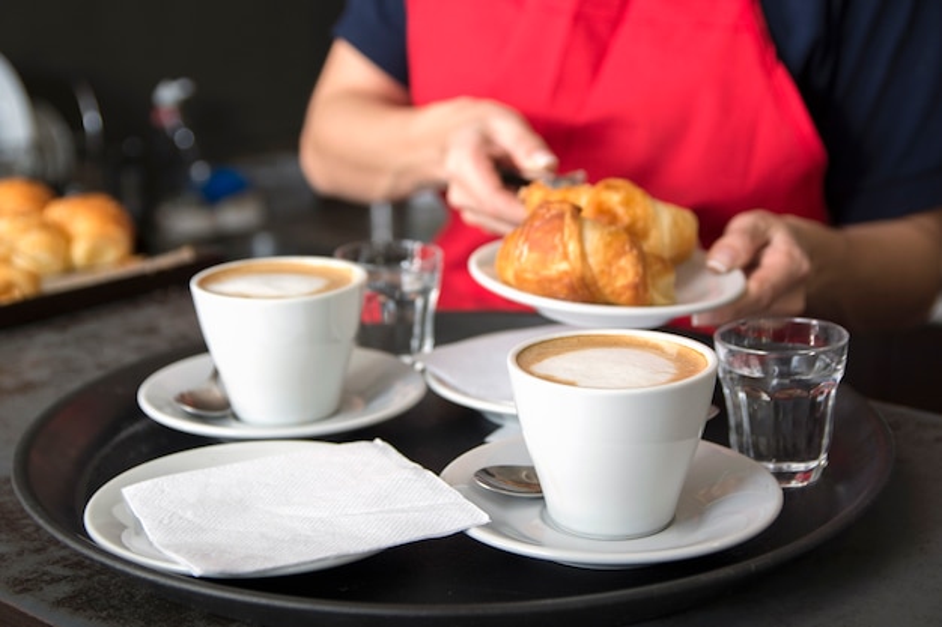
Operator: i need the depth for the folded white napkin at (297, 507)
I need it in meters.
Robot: around 0.84 meters
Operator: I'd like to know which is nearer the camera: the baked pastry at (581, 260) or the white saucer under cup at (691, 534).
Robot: the white saucer under cup
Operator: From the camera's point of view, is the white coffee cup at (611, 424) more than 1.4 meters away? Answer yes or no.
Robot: no
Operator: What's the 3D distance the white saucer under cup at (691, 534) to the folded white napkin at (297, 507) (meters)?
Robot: around 0.17 meters
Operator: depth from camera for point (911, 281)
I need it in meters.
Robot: around 1.42 meters
